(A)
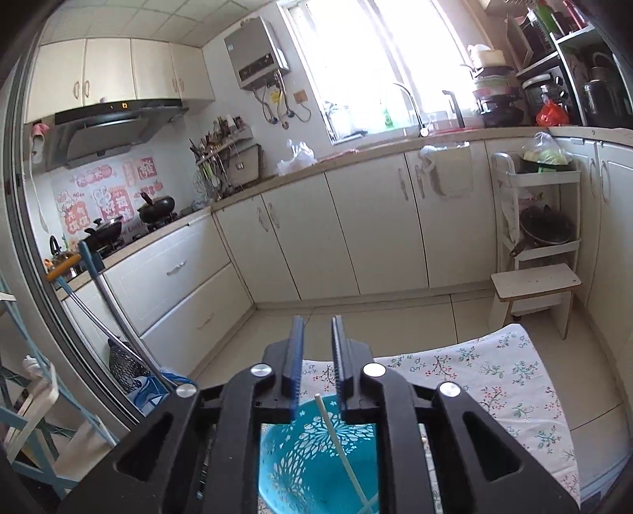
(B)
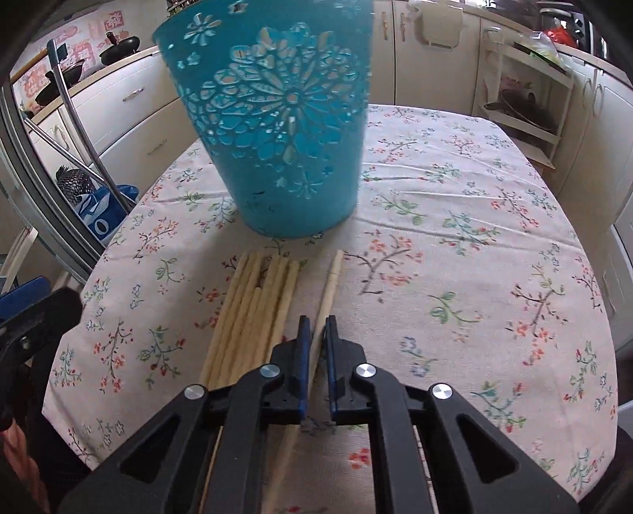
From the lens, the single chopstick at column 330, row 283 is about 0.148 m away.
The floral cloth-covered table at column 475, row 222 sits 0.164 m from the camera.
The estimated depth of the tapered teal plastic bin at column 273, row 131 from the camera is 0.103 m.
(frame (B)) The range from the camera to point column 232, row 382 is 0.114 m.
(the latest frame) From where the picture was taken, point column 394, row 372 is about 0.110 m away.
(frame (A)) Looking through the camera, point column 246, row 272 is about 1.507 m away.
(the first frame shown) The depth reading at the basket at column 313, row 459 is 0.194 m.
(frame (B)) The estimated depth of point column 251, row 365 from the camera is 0.120 m.
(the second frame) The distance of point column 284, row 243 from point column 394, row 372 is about 0.112 m.
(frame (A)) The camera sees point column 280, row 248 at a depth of 1.330 m.
